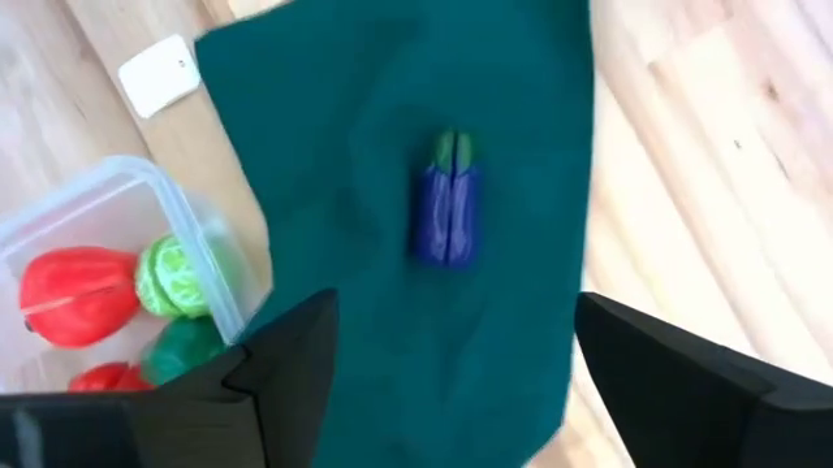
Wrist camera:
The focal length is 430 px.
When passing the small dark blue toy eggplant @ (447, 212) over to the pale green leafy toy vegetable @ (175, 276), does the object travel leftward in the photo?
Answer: Yes.
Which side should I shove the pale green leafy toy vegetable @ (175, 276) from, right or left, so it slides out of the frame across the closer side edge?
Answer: Right.
